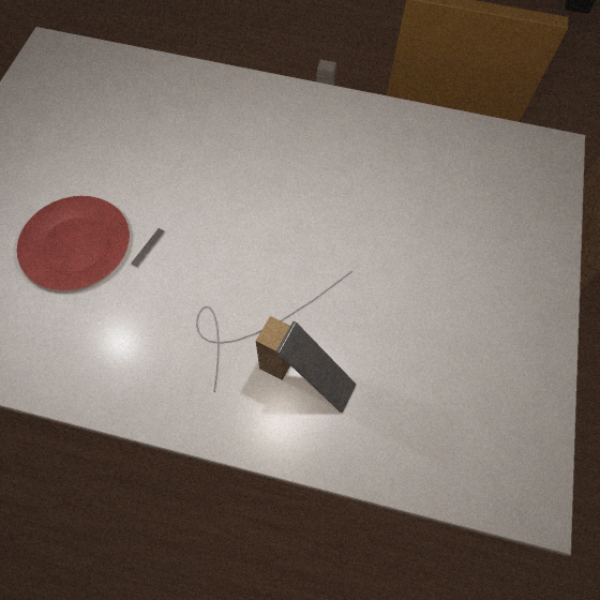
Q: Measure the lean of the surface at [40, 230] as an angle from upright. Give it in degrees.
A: About 76 degrees
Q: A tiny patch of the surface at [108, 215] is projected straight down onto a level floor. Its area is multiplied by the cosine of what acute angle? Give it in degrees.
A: About 11 degrees
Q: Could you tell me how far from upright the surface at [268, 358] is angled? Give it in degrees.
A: About 0 degrees
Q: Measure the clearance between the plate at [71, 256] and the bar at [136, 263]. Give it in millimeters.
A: About 19 mm
